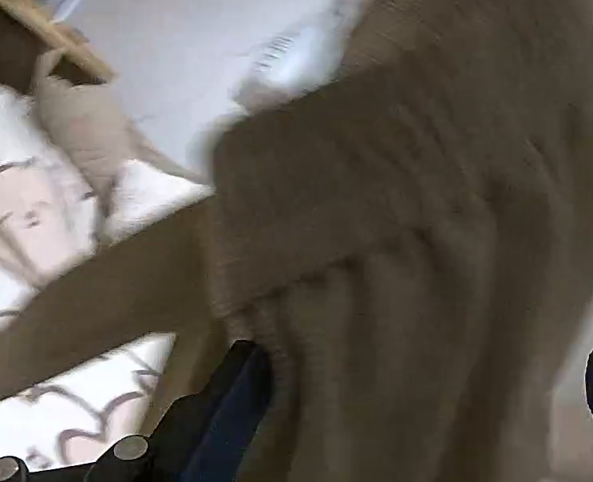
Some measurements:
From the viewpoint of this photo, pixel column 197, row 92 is 56 in away.
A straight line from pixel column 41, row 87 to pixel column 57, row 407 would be 35 in long.
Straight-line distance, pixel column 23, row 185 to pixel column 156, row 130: 28 in.
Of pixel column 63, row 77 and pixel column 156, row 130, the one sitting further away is pixel column 156, row 130.
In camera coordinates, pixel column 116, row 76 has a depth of 56 in.
